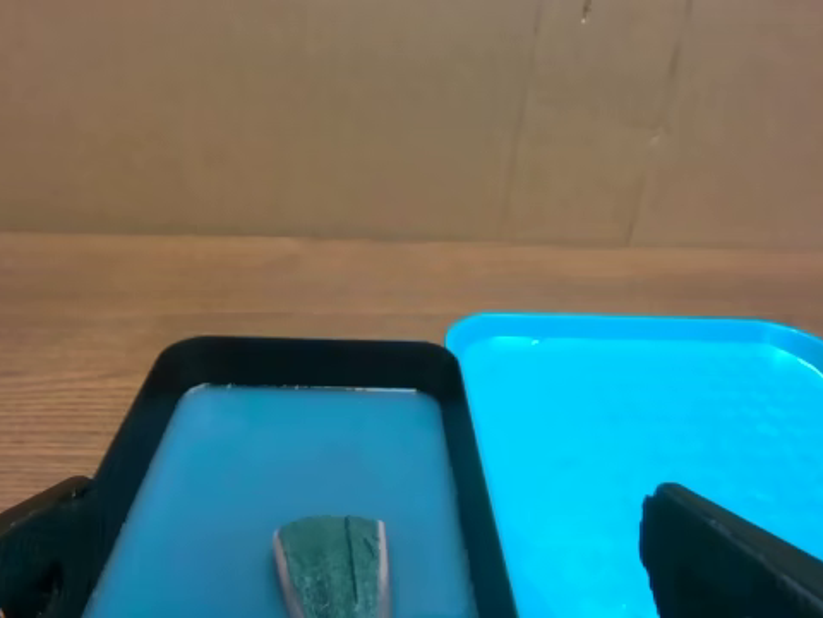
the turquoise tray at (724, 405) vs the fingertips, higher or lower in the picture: higher
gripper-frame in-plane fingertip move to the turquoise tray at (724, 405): 24.2 centimetres right, 15.5 centimetres down
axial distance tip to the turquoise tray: 24.4 centimetres
